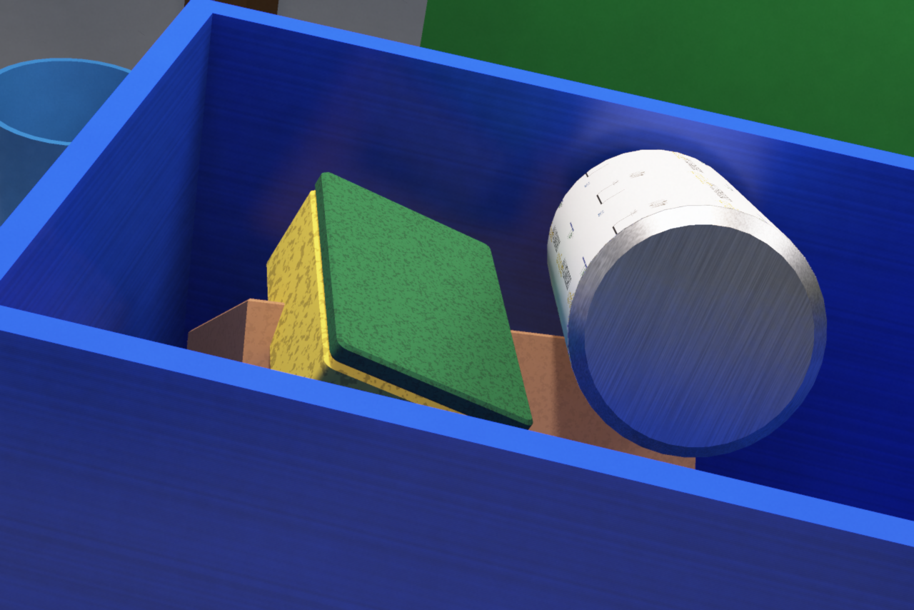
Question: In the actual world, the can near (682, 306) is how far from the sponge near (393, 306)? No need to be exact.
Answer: Straight line: 3 in.

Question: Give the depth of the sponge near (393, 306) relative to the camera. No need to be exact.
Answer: The sponge near (393, 306) sits about 18 in away.

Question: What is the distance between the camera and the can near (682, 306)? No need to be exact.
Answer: The depth is 17 in.

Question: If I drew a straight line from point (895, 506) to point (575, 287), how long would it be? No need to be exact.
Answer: Best guess: 9 in.

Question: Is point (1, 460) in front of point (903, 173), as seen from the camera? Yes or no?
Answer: yes

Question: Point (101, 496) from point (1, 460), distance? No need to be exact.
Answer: 1 in or so.

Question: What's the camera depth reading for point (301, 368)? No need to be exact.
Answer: It's 18 in away.

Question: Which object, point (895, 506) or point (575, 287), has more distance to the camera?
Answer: That would be point (895, 506).

